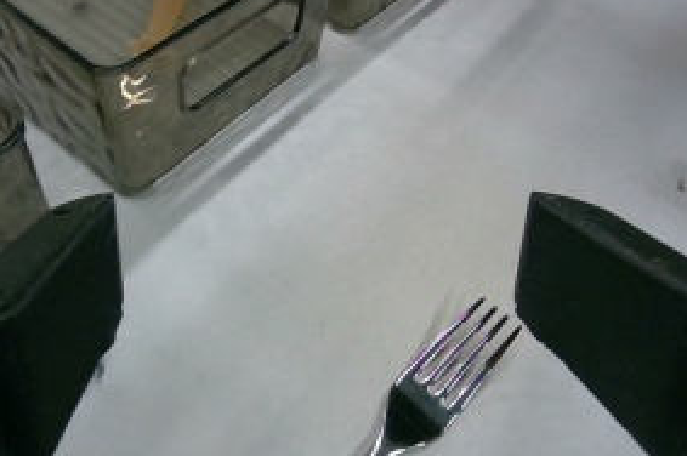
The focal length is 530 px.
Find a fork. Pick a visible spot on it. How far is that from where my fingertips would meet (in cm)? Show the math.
Where the fingertips would meet: at (323, 219), depth ≈ 11.4 cm
Fork: at (438, 384), depth ≈ 20.3 cm
Forward = object depth − fingertip depth = 20.3 − 11.4 = 8.9 cm
Right of the fingertips ≈ 5.2 cm
Down from the fingertips ≈ 7.0 cm
Straight-line distance = √(forward² + right² + down²) = √(8.9² + 5.2² + 7.0²) = 12.5 cm
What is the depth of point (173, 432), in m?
0.184
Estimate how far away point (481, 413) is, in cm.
19.9
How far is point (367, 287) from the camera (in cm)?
22.6
